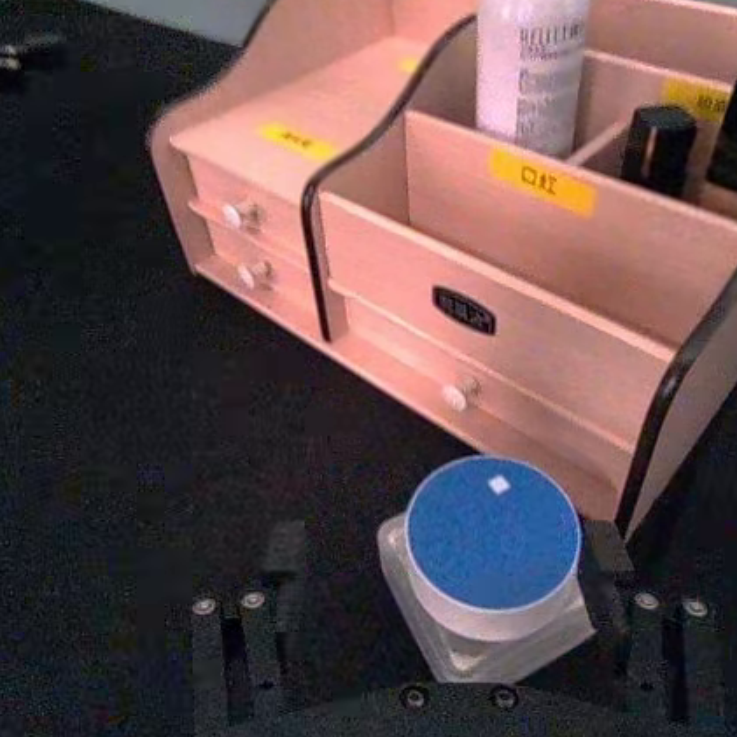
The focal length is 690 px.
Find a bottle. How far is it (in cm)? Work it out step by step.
Pixel: (538, 27)
Endpoints: (479, 25), (585, 31)
Size in pixels = √((585 - 479)² + (31 - 25)²) = 106 px
Actual size ≈ 4.2 cm
Depth = focal length · actual size / size in pixels = 690 · 4.2 / 106 = 27.3 cm
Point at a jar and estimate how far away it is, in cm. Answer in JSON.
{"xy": [491, 557], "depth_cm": 20.4}
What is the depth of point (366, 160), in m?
0.31
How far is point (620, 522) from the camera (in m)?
0.25
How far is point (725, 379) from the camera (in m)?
0.28
